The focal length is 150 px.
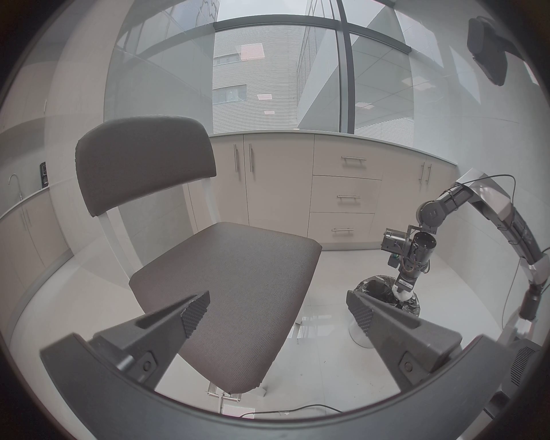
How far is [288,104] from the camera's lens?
1.054 m

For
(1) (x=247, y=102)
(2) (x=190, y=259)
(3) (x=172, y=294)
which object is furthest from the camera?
(1) (x=247, y=102)

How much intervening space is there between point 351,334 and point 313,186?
0.766 meters

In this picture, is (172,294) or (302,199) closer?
(172,294)

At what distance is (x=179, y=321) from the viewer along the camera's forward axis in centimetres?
6.0

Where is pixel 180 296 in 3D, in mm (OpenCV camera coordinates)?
(-175, 140, 229)

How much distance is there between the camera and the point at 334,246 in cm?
103.9

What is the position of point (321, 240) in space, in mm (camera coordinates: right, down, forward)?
(319, 133, 977)

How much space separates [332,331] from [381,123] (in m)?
1.609

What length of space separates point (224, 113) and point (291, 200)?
1.020 meters

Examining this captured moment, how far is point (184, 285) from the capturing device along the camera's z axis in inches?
9.75

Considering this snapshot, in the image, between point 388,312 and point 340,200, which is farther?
point 340,200

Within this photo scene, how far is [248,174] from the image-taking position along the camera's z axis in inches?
31.60

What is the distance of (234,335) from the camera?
17.1 centimetres

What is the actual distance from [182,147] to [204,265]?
0.322 meters

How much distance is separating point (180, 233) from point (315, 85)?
1.553 metres

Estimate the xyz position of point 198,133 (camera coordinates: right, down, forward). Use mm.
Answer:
(-234, -268, 385)

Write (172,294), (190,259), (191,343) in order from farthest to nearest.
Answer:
(190,259) > (172,294) > (191,343)

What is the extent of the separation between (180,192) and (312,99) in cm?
126.6

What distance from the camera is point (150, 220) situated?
0.577 metres

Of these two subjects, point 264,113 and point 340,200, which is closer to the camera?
point 340,200

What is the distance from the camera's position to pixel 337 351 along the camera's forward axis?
446 mm

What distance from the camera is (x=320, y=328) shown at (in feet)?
1.815
